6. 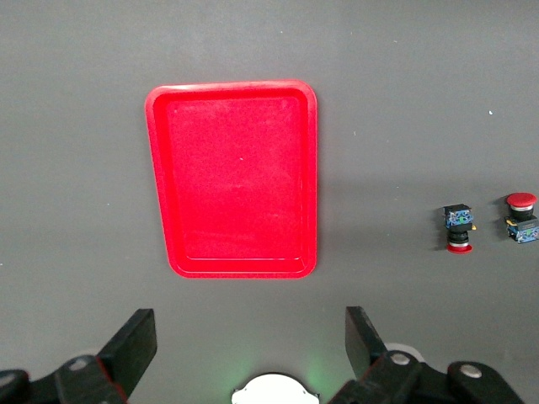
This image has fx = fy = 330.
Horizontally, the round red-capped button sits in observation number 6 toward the right.
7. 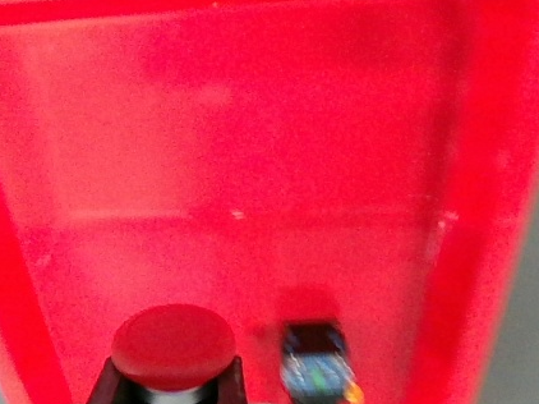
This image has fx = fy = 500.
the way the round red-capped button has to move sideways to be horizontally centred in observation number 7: right.
